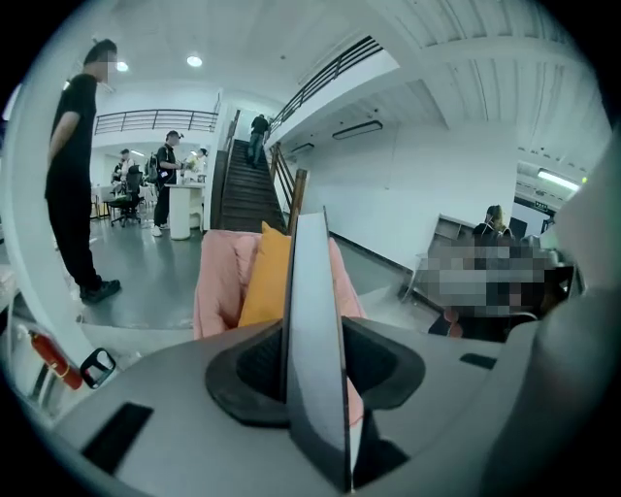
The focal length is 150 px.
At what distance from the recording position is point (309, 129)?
10.247ft

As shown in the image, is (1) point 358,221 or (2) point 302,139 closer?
(1) point 358,221

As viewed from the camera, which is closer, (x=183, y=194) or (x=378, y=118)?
(x=183, y=194)

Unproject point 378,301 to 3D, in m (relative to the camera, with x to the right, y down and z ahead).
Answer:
(0.837, 0.672, 1.703)

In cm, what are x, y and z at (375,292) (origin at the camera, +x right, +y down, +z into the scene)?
(76.8, 53.9, 165.8)

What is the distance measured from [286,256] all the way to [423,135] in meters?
2.93

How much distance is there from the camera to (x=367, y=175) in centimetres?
274.8

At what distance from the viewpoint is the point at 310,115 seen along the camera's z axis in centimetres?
212.8

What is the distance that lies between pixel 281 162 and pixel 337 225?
2.13m

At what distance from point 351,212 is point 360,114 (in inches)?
78.68

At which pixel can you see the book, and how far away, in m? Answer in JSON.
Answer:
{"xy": [316, 291], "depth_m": 0.093}

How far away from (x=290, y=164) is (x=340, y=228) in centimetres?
348.9

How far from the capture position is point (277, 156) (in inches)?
143.97

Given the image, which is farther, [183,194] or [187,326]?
[183,194]

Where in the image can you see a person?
[73, 183]

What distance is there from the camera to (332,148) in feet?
11.56

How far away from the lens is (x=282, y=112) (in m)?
3.72

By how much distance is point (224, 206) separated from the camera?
98.51 inches

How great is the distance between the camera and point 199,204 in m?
2.13
